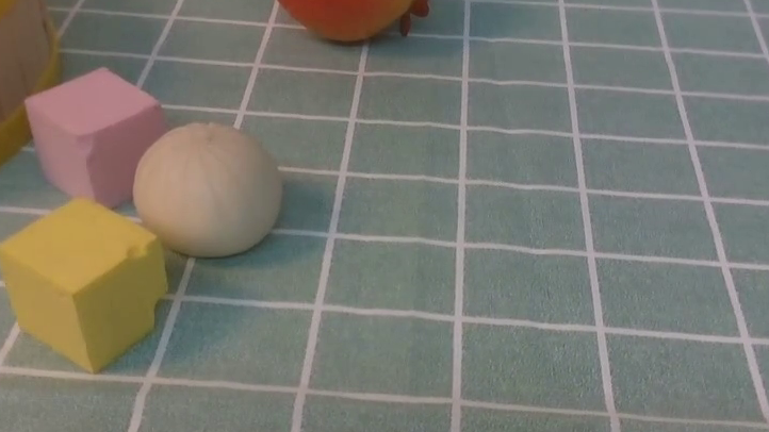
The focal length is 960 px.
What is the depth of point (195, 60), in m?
0.45
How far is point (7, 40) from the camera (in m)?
0.38
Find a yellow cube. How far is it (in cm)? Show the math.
Position in the image: (82, 261)
Edge pixels: (47, 215), (128, 347)
Apparent span = sqrt((128 - 47)**2 + (347 - 215)**2) = 155 px
True span ~ 4.9 cm
Depth = focal length * true span / apparent span = 960 * 4.9 / 155 = 30.3 cm
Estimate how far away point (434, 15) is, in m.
0.49
